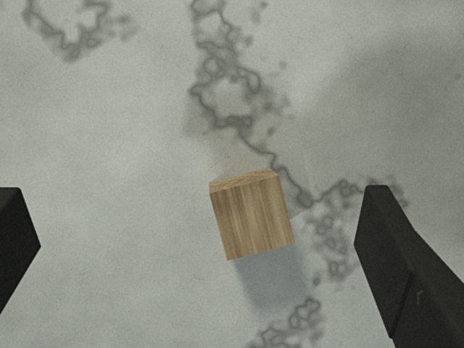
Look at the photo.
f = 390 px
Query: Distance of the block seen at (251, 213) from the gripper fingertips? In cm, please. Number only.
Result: 6.1
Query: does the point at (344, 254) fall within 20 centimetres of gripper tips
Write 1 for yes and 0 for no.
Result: 1
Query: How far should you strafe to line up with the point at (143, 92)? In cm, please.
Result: 3.1 to the left
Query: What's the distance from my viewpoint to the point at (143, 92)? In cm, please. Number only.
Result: 17.8
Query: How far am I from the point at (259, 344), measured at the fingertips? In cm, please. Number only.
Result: 12.5
